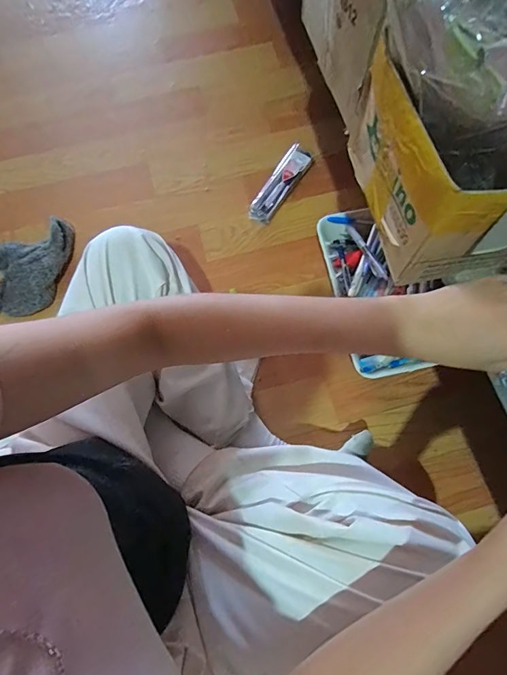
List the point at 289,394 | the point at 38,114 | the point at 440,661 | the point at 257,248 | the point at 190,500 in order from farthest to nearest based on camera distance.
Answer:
the point at 38,114
the point at 257,248
the point at 289,394
the point at 190,500
the point at 440,661

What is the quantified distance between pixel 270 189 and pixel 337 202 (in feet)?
0.418

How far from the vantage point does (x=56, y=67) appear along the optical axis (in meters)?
0.837

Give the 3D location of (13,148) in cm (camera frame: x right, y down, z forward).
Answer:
(-47.6, -37.6, 76.0)

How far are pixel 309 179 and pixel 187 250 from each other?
0.916 feet

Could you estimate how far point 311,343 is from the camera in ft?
1.024

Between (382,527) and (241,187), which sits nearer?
(382,527)

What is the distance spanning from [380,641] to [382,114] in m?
0.422

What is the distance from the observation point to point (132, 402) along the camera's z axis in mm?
522

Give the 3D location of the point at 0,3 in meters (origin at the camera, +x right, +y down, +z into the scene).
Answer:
(-0.591, -0.779, 0.892)

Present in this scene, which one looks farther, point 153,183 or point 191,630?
point 153,183

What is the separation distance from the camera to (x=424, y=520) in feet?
1.262

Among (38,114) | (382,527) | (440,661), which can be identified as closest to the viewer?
(440,661)

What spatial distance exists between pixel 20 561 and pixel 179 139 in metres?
0.764

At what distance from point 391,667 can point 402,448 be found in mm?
351

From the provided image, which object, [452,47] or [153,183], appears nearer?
[452,47]

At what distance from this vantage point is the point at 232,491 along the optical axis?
46.3 centimetres

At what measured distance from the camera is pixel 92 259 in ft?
1.664

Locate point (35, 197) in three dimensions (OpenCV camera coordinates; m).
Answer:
(-0.419, -0.269, 0.733)

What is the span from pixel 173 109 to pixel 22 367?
0.731 m

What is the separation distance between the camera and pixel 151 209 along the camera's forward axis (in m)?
0.726

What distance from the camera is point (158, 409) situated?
0.541 meters

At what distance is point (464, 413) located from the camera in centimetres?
63.0
